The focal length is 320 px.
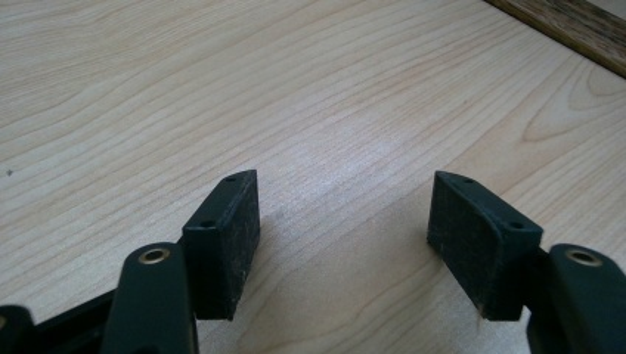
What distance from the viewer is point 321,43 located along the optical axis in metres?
0.211

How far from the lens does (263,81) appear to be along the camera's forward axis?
0.191 meters

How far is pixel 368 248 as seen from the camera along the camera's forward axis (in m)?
0.133

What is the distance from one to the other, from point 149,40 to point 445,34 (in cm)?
19.0

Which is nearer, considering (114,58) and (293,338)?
(293,338)

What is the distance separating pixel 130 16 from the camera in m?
0.202

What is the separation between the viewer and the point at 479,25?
224mm

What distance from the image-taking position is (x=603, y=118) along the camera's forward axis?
18.1 cm

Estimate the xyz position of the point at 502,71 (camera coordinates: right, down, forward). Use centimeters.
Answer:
(11.8, -6.6, 19.9)

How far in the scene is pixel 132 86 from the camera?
161 millimetres

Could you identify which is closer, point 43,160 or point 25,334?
point 25,334

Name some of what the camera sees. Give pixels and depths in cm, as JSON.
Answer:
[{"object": "dark wooden strip", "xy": [569, 24], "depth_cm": 21.6}]

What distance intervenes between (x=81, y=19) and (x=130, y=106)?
0.264 ft

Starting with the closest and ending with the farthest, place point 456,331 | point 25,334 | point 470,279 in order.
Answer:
1. point 25,334
2. point 470,279
3. point 456,331

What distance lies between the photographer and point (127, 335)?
1.90 inches

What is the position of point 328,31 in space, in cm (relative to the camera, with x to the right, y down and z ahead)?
(1.0, -9.9, 21.7)

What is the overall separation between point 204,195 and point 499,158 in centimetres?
14.6

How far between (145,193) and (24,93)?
86mm
